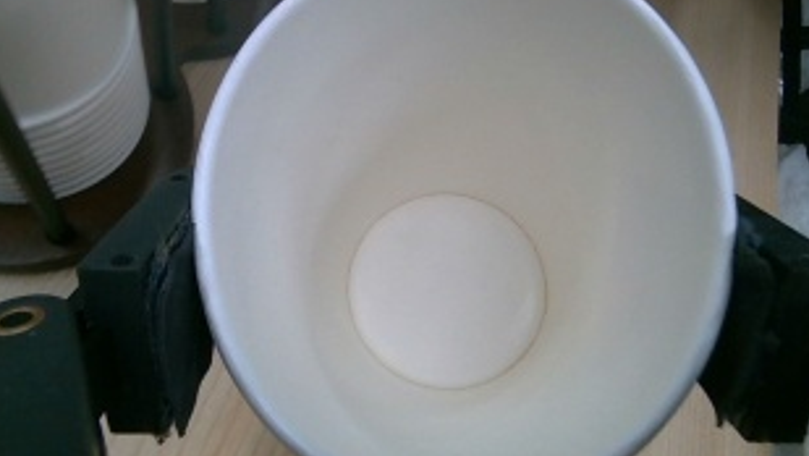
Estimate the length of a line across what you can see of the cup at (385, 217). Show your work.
Physical size ≈ 7.1 cm
Edge pixels: (195, 217), (734, 217)
Size in pixels = 734 − 195 = 539 px
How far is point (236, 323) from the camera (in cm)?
7.4
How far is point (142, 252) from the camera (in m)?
0.068
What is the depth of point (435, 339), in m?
0.112
